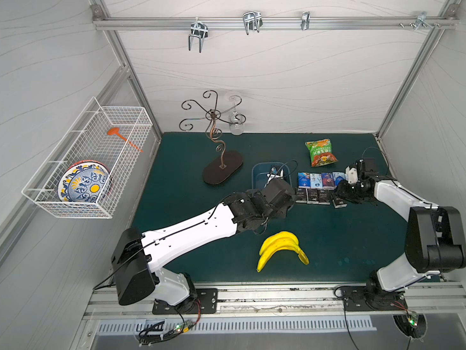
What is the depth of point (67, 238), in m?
0.674
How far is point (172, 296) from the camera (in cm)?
58.8
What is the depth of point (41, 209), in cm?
56.5
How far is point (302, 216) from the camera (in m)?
0.947
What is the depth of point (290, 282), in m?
0.796
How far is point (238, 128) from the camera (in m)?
1.011
